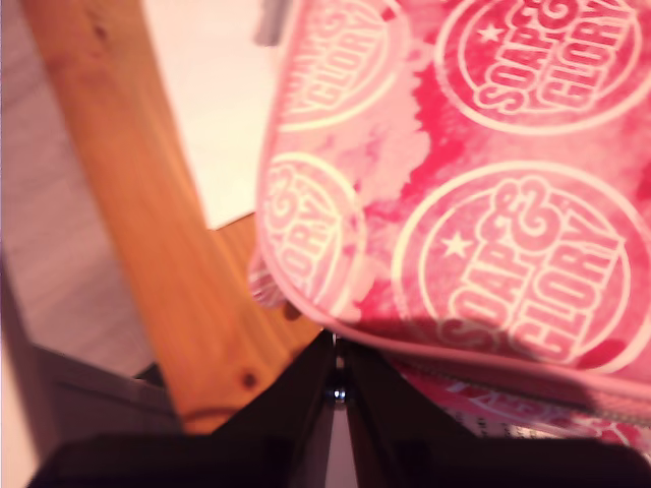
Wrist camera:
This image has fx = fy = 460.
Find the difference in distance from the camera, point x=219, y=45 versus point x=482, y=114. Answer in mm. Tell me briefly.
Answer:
Relative to point x=482, y=114, point x=219, y=45 is further back by 167 millimetres.
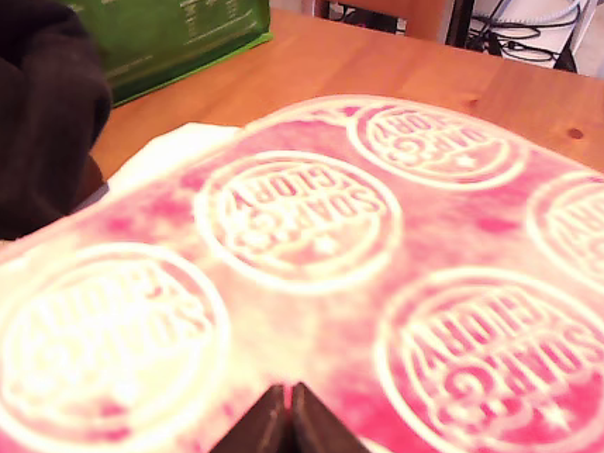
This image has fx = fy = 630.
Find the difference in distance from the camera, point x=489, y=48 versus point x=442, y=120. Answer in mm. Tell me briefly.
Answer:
Relative to point x=442, y=120, point x=489, y=48 is further back by 965 millimetres.
